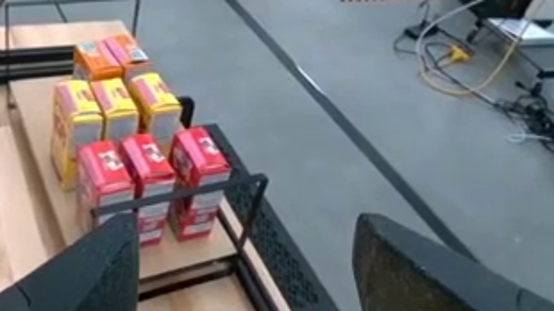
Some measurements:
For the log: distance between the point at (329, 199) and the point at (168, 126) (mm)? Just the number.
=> 1539
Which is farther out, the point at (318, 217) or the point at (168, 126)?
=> point at (318, 217)
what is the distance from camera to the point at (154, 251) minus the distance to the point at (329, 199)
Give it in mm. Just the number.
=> -1521
